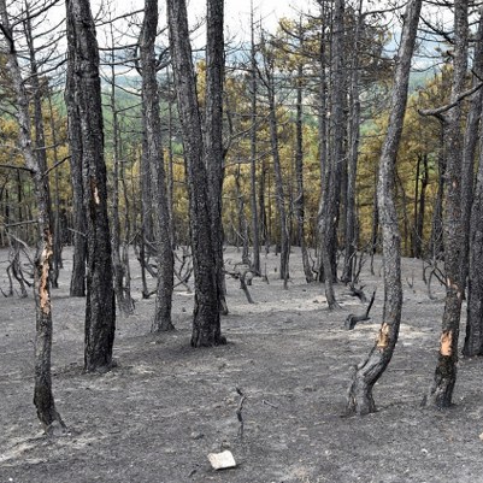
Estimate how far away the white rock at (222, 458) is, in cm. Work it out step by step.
Opposite edges: (209, 463), (234, 457)
Physical size ≈ 22.9 cm
Size in pixels = √((234 - 209)² + (463 - 457)²) = 26 px
Focal length ≈ 530 px
Distance = focal length × physical size / size in pixels = 530 × 22.9 / 26 = 466.8 cm
